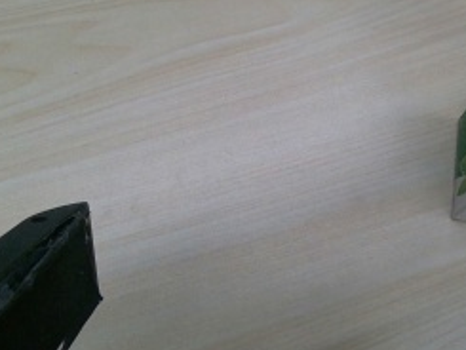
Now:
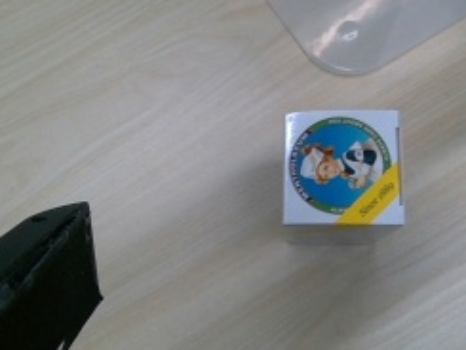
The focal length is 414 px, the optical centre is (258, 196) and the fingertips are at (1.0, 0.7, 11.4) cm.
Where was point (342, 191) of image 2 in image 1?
out of view
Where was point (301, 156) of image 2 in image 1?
out of view
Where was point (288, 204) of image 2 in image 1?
out of view
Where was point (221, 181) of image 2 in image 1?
[365, 123]
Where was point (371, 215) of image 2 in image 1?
out of view
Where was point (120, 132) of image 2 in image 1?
[238, 40]
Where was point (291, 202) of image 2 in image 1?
out of view
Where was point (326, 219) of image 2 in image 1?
out of view
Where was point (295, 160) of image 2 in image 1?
out of view
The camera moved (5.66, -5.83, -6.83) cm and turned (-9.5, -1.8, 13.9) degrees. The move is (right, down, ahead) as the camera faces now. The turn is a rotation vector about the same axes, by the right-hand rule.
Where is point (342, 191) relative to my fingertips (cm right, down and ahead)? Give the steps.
In image 1: out of view, so can't triangulate
Depth: about 15.2 cm
Right of the camera = (x - centre x) * depth / focal length = (342 - 258) * 15.2 / 414 = 3.1 cm
Down from the camera = (y - centre y) * depth / focal length = (191 - 196) * 15.2 / 414 = -0.2 cm
From the fingertips = (right, down, depth) - fingertips = (3.1, -0.2, 15.2) - (1.0, 0.7, 11.4) = (2.1, -0.9, 3.8) cm
Is that point where the fingertips would close? no
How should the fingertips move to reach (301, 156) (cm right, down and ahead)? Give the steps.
In image 1: out of view, so can't triangulate
Depth: about 15.8 cm
Right of the camera = (x - centre x) * depth / focal length = (301 - 258) * 15.8 / 414 = 1.6 cm
Down from the camera = (y - centre y) * depth / focal length = (156 - 196) * 15.8 / 414 = -1.5 cm
From the fingertips = (right, down, depth) - fingertips = (1.6, -1.5, 15.8) - (1.0, 0.7, 11.4) = (0.6, -2.2, 4.4) cm
Is that point where the fingertips would close? no
